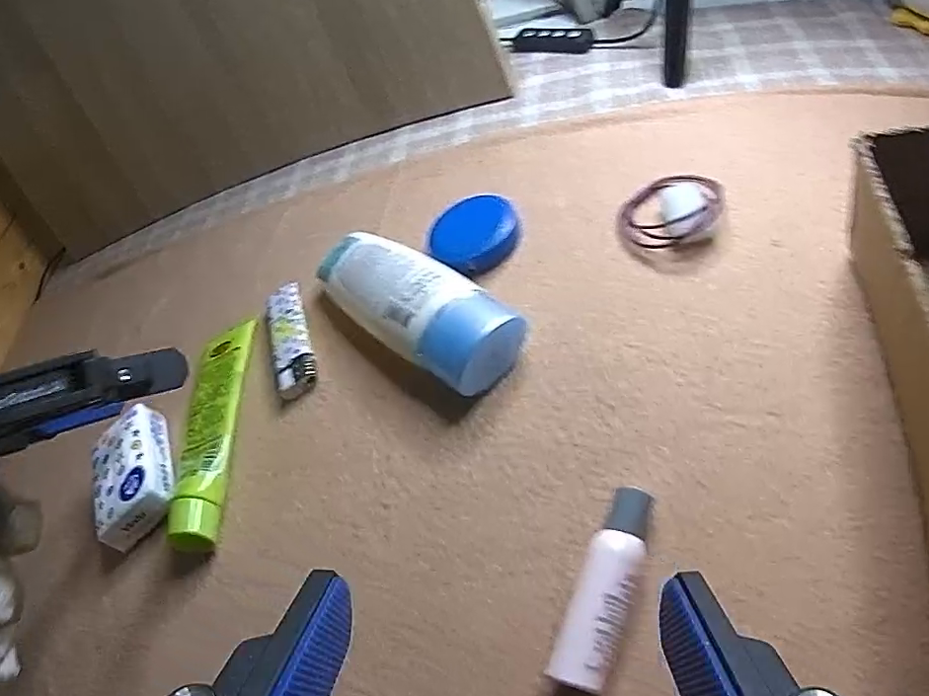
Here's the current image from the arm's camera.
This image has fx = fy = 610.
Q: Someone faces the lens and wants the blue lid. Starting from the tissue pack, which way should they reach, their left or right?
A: left
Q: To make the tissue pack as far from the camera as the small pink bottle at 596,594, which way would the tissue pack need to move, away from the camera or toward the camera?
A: toward the camera
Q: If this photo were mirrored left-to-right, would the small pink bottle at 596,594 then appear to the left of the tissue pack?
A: yes
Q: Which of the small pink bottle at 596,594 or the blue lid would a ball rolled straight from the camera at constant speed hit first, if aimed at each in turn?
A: the small pink bottle
